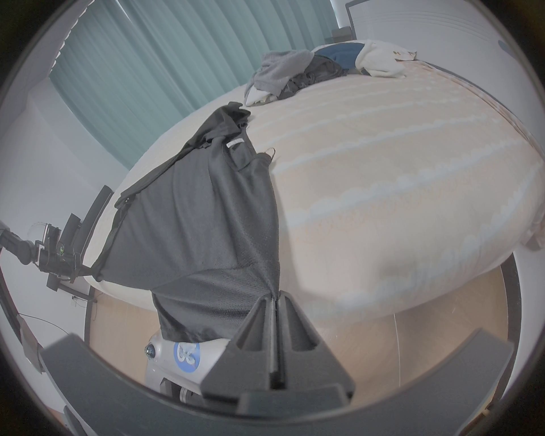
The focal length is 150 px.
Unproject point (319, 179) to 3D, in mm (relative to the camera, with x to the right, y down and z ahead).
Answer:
(47, -39, 140)

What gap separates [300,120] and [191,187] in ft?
0.704

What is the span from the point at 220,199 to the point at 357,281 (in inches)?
6.03

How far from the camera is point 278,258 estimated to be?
113 millimetres

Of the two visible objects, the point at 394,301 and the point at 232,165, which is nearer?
the point at 394,301

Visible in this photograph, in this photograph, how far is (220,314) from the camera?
0.345 feet

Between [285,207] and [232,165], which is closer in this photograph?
[285,207]

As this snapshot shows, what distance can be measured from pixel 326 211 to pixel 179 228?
7.03 inches

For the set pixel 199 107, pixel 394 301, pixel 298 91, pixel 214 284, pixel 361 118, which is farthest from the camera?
pixel 199 107

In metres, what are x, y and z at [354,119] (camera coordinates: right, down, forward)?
(0.124, -0.148, 0.176)

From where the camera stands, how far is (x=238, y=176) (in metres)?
0.170

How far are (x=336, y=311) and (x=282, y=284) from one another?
4.5 cm

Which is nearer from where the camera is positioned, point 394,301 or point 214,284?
point 394,301

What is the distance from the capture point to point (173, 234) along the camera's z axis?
173 millimetres

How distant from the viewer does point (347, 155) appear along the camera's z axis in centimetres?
14.3

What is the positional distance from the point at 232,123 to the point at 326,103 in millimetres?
192

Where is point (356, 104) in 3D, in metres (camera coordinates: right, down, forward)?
(0.153, -0.204, 0.199)

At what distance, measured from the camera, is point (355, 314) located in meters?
0.087

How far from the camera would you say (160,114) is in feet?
4.108

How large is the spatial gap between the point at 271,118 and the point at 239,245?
0.271 m

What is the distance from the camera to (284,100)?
312 mm

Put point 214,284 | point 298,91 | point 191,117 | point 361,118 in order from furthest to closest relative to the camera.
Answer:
point 191,117
point 298,91
point 361,118
point 214,284

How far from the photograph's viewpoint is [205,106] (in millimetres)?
879
